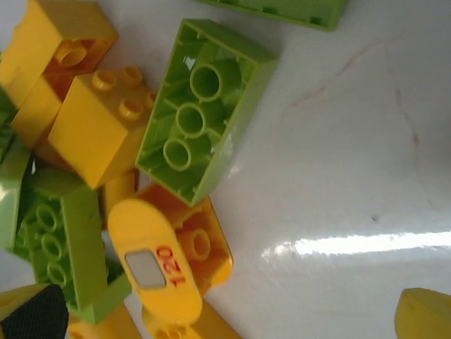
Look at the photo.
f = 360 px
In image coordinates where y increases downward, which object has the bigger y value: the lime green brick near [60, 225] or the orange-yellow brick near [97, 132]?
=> The lime green brick.
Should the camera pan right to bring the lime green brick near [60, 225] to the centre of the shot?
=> No.
